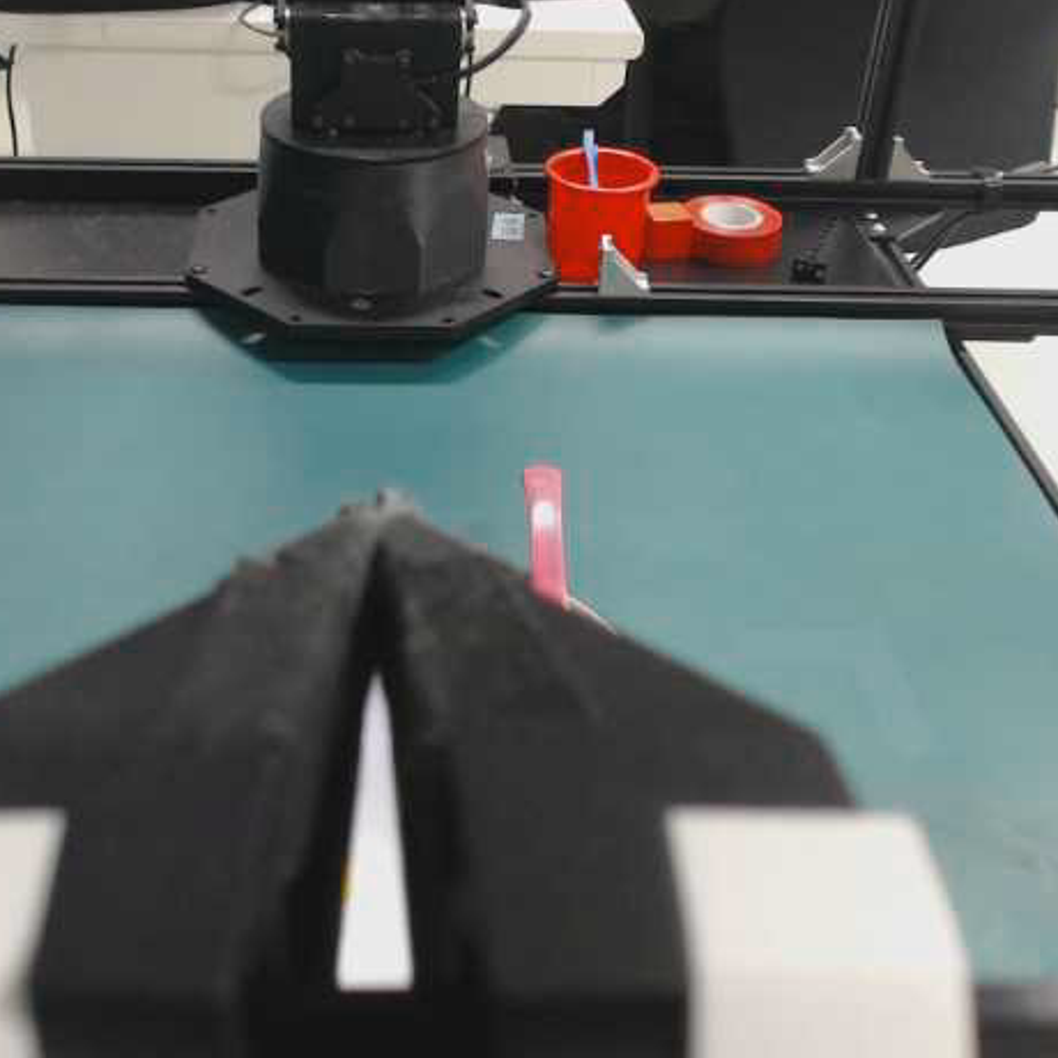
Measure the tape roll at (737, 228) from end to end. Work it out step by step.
Real span ≈ 4.9 cm
Edge pixels: (695, 231), (780, 231)
Span in the image = 780 - 695 = 85 px
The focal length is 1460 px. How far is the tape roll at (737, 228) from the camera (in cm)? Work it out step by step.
Distance from the camera = focal length · real span / span in the image = 1460 · 4.9 / 85 = 84.2 cm
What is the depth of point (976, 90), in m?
1.473
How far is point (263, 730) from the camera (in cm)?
7.4
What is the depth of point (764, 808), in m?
0.068
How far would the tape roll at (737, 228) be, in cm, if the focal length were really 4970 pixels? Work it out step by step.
Distance from the camera = focal length · real span / span in the image = 4970 · 4.9 / 85 = 286.5 cm
